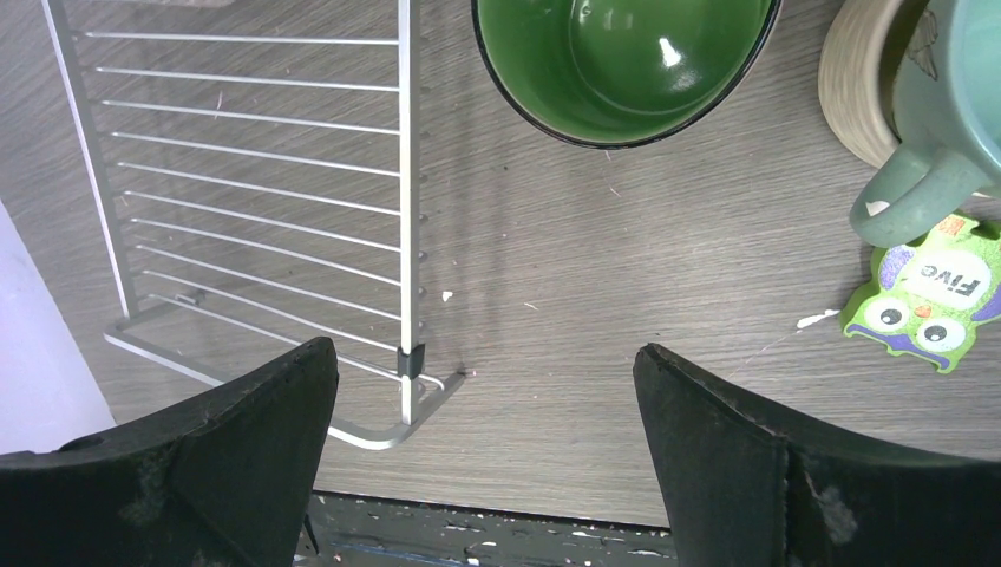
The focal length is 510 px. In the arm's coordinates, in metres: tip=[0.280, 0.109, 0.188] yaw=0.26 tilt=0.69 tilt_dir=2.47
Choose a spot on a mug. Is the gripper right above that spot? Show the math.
Mug: pixel (943, 165)
Going straight down, the gripper lands at: (621, 230)
Gap right in the image ≈ 0.106 m
Gap up in the image ≈ 0.053 m
Image right, in the arm's axes = (cos(yaw), sin(yaw)) = (cos(0.26), sin(0.26)) = (0.966, 0.257)
Image up, in the arm's axes = (-sin(yaw), cos(yaw)) = (-0.257, 0.966)
Move = gap right × image right + gap up × image up = 0.106 × (0.966, 0.257) + 0.053 × (-0.257, 0.966) = (0.089, 0.078) m
New position = tip + move = (0.280, 0.109) + (0.089, 0.078) = (0.369, 0.187) m
Length of the move = √(0.089² + 0.078²) = 0.118 m
Lined up (within 0.02 m)? 0.118 ≥ 0.02, so no
